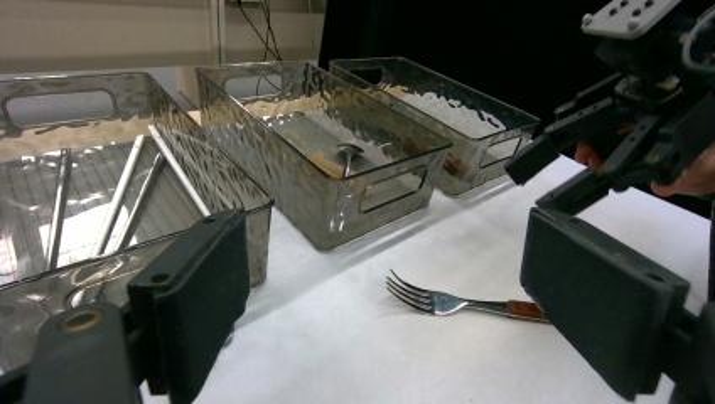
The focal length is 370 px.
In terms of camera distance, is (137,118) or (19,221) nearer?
(19,221)

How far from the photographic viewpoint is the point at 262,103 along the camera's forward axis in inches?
19.44

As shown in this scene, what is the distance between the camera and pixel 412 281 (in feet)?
1.007

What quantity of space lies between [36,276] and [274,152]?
7.54 inches

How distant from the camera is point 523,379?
0.249 meters

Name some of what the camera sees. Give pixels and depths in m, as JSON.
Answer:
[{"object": "fork", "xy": [447, 302], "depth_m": 0.290}]

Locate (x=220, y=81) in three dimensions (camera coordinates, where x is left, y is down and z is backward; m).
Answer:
(0.165, -0.146, -0.439)

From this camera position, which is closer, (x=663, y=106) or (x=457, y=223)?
(x=663, y=106)

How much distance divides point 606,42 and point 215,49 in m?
1.527

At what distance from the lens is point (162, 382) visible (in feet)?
0.229

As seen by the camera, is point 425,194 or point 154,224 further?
point 425,194

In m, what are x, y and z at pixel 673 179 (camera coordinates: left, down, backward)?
(-0.186, -0.014, -0.213)

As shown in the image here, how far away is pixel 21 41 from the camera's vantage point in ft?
3.614

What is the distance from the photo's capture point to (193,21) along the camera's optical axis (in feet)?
4.481

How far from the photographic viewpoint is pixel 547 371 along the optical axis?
0.847 ft

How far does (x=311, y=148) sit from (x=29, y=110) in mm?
275

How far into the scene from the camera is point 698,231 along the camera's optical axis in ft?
1.492

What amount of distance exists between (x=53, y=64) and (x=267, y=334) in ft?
4.624
